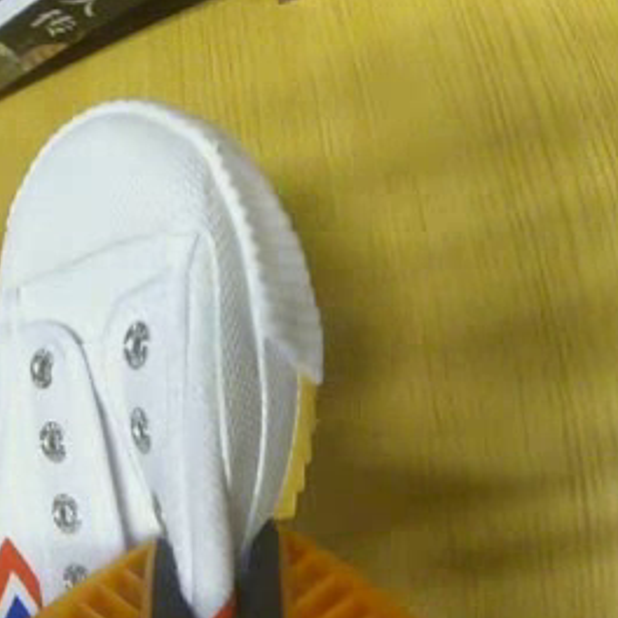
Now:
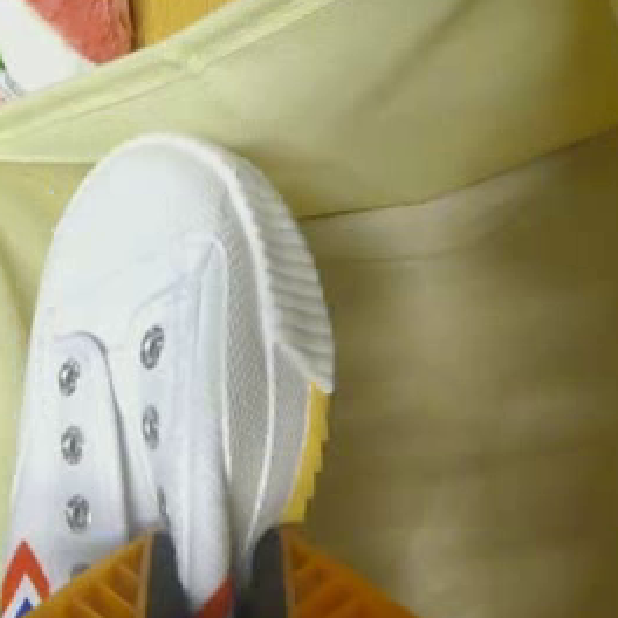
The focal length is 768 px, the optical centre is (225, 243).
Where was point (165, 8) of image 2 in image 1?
out of view
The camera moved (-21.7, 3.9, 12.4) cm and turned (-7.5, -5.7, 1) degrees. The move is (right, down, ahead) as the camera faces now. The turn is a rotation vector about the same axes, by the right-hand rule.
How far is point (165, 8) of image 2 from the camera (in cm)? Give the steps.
In image 1: out of view, so can't triangulate
Estimated depth ≈ 44.4 cm
